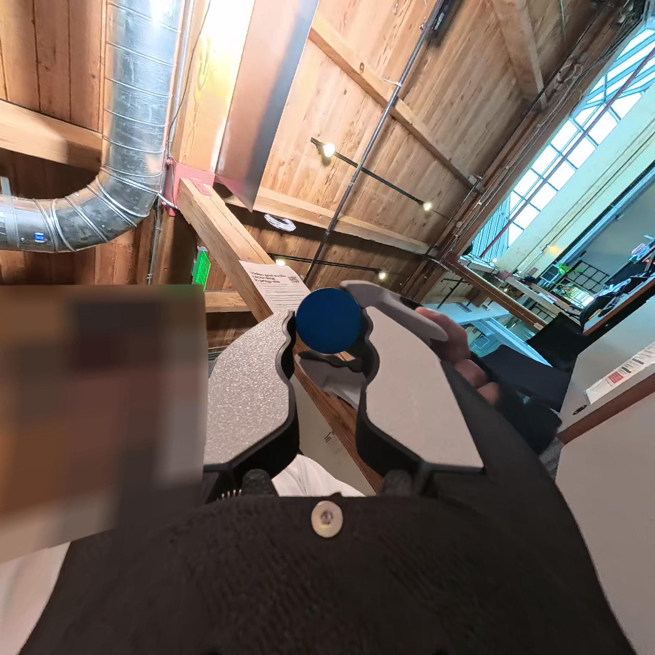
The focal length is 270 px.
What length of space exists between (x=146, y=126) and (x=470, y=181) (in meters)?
4.45

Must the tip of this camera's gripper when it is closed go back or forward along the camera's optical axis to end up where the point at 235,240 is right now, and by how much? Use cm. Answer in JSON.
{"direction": "forward", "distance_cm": 128.8}

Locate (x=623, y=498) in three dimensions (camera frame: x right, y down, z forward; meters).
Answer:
(0.330, 0.191, 0.306)

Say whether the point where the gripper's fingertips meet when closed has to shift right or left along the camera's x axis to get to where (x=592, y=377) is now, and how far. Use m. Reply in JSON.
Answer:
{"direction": "right", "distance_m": 0.758}

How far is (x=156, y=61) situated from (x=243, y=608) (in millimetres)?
1844

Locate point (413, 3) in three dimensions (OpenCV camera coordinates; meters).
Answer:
(0.728, -2.746, 2.332)

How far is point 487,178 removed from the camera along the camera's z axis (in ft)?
14.55

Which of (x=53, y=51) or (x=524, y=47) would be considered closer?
(x=53, y=51)

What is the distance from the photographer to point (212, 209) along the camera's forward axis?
1601 millimetres

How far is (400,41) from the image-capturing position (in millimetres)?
2479

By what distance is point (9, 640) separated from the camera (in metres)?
0.21

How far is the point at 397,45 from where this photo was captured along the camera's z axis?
2489 mm

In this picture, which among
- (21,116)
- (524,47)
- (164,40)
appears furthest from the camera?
(524,47)

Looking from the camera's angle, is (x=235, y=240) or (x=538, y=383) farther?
(x=235, y=240)

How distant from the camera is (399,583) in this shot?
43 mm

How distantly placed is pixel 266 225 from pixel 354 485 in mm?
3201

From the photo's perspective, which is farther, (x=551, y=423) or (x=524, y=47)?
(x=524, y=47)

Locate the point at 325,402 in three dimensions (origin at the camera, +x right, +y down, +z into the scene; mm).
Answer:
(-5, 260, 958)

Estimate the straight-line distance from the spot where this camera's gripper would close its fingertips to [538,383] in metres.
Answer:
1.08

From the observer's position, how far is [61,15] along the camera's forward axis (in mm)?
1393

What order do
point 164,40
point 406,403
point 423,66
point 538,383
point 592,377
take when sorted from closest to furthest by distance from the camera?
point 406,403
point 592,377
point 538,383
point 164,40
point 423,66

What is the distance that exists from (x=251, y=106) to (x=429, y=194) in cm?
332.6

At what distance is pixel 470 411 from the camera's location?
0.247ft

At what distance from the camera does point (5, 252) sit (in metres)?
1.92

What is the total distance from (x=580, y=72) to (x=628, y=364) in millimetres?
5372

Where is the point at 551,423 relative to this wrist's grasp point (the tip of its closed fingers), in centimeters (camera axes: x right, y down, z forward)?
(18.6, 8.7, 8.4)

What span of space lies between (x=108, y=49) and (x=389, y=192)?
3.18 metres
